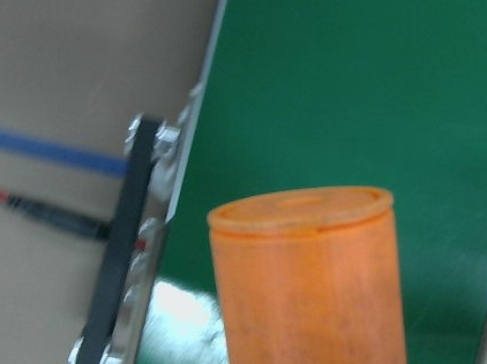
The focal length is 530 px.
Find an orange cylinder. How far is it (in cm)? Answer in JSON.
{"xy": [306, 257], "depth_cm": 11.4}
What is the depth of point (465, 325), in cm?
24.5
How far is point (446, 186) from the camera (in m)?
0.239
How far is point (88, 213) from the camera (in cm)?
28.6
